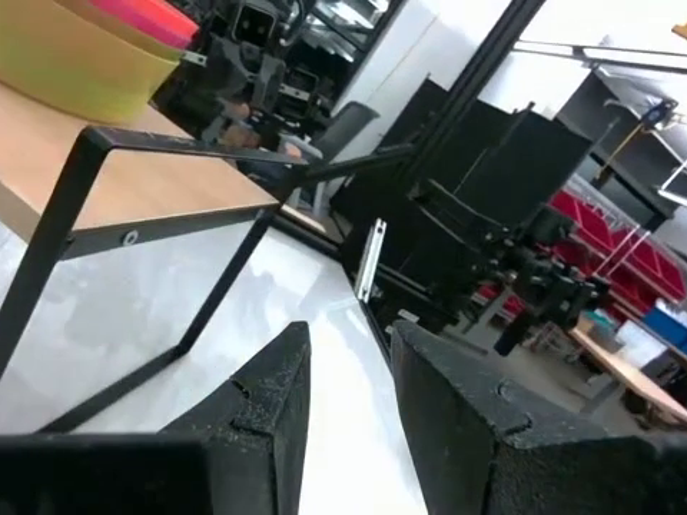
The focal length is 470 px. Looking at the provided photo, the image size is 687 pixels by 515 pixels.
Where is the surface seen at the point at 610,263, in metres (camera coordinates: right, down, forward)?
(2.243, 0.056, 4.067)

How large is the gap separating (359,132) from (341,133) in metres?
0.10

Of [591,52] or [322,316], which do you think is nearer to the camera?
[322,316]

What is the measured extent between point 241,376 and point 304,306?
1.704ft

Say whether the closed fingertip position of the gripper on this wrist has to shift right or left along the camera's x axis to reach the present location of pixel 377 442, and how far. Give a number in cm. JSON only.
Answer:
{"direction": "right", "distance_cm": 2.9}

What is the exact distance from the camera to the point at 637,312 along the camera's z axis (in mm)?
4014

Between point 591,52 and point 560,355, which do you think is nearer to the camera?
point 591,52

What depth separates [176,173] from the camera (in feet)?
0.76

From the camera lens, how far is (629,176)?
4.58 m

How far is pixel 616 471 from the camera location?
0.04 metres

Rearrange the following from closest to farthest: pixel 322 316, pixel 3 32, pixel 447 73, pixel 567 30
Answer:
pixel 3 32 < pixel 322 316 < pixel 567 30 < pixel 447 73

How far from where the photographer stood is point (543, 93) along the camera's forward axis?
3.78m

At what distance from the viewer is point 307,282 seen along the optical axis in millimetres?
668

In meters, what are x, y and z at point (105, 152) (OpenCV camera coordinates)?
(-0.072, -0.032, 0.134)

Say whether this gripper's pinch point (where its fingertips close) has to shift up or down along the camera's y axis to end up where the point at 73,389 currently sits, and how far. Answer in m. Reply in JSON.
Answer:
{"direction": "down", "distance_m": 0.061}

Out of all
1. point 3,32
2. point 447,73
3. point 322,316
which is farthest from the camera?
point 447,73

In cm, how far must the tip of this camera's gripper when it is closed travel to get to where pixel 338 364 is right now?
42.0

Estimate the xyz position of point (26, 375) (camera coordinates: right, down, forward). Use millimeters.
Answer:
(-188, 70, 259)

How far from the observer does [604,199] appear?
416.4 cm

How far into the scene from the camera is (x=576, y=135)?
3.08 m

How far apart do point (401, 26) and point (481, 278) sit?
351.5 centimetres

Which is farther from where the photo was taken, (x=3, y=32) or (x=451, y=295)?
(x=451, y=295)

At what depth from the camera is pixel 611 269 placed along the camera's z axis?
4062 millimetres

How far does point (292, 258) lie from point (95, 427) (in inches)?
18.78

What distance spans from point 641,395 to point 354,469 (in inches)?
94.54

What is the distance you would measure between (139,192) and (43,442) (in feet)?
0.57

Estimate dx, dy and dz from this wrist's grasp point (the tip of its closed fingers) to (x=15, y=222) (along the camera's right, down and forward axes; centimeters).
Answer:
(-10.6, -3.1, 2.9)
